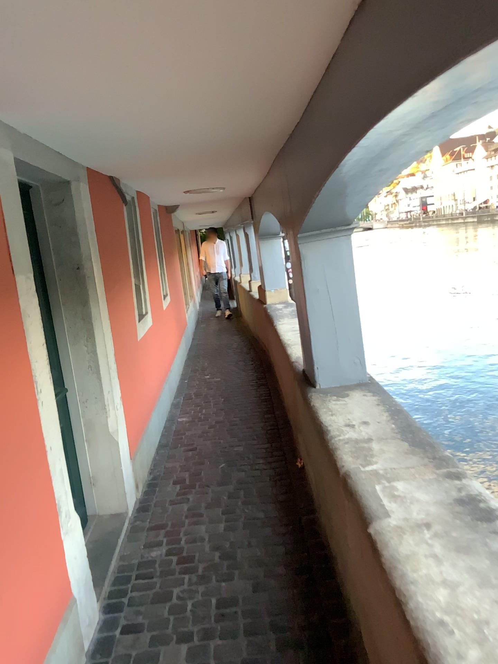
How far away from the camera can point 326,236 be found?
9.64 ft

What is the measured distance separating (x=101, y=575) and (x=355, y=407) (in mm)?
1425

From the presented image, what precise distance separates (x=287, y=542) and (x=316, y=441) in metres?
0.67

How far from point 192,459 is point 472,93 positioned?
3371mm

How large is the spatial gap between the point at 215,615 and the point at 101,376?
139 centimetres

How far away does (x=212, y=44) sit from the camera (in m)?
1.34

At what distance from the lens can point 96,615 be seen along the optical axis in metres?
2.25

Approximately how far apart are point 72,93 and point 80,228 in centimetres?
141

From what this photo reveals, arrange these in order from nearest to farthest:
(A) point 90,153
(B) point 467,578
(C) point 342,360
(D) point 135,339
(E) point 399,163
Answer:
(B) point 467,578
(E) point 399,163
(A) point 90,153
(C) point 342,360
(D) point 135,339

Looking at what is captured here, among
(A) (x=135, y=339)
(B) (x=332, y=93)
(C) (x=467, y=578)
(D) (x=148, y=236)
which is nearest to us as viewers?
(C) (x=467, y=578)

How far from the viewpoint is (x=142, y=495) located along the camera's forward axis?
3434 mm

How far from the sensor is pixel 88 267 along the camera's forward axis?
3014 millimetres

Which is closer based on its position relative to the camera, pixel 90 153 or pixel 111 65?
pixel 111 65

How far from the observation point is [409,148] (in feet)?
5.14

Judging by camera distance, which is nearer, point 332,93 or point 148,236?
point 332,93

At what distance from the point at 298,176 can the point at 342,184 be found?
0.45 meters

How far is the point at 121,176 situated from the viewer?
3619 millimetres

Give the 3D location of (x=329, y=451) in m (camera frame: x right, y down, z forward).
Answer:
(0.33, 0.52, 2.24)

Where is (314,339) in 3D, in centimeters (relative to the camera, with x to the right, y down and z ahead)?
(36, 8, 301)

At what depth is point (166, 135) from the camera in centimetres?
234

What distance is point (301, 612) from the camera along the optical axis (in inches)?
86.2

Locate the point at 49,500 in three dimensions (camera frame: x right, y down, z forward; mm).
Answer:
(-687, 608, 1904)

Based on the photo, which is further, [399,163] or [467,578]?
[399,163]
